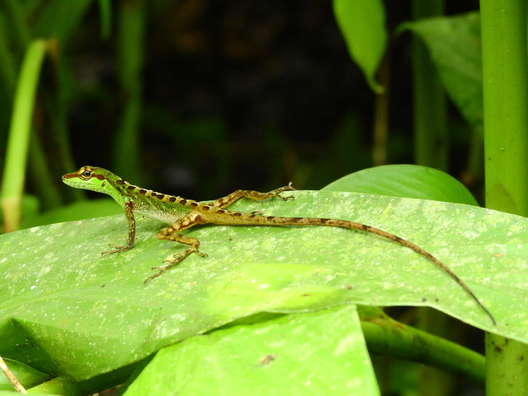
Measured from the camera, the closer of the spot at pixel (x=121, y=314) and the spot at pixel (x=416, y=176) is the spot at pixel (x=121, y=314).
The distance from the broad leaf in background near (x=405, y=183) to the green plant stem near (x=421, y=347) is 5.0 cm.
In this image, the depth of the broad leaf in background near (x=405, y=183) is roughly 23.5 cm.
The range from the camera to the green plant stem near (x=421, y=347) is 22.6 cm.
